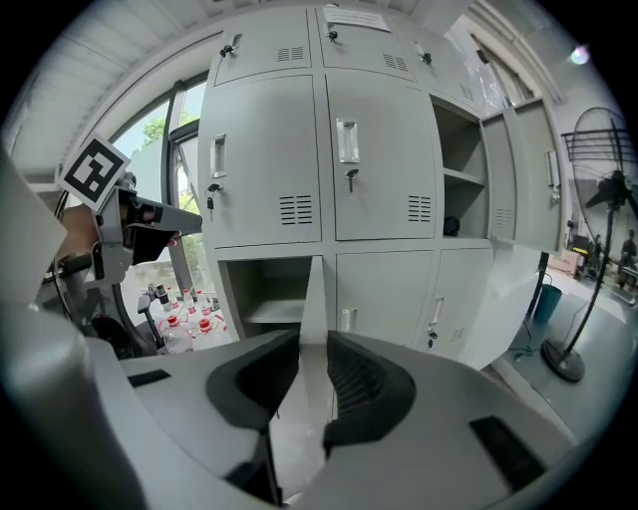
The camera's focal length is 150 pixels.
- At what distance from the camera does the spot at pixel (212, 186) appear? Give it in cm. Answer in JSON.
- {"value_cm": 26.0}
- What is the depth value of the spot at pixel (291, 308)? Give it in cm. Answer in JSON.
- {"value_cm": 47.6}
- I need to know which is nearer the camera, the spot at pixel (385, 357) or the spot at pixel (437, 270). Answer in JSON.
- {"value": "spot at pixel (385, 357)"}
